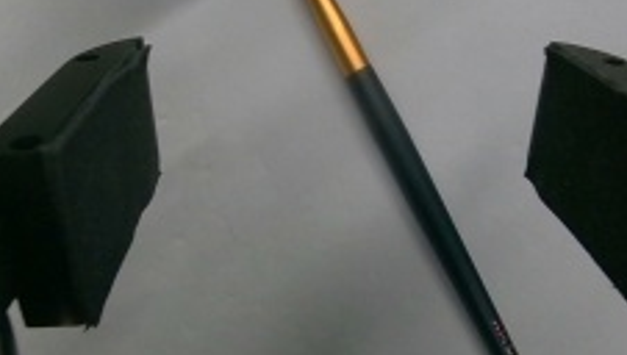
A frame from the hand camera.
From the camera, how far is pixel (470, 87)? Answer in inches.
Roughly 6.3 in

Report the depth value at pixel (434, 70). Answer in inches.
Roughly 6.3 in

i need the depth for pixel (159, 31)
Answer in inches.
Roughly 5.9 in

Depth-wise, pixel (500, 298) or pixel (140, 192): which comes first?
Pixel (140, 192)

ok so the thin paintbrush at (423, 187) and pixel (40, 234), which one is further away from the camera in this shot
The thin paintbrush at (423, 187)

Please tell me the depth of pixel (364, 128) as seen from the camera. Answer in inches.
Roughly 6.1 in

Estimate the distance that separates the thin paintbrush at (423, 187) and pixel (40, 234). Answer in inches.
Roughly 4.0 in

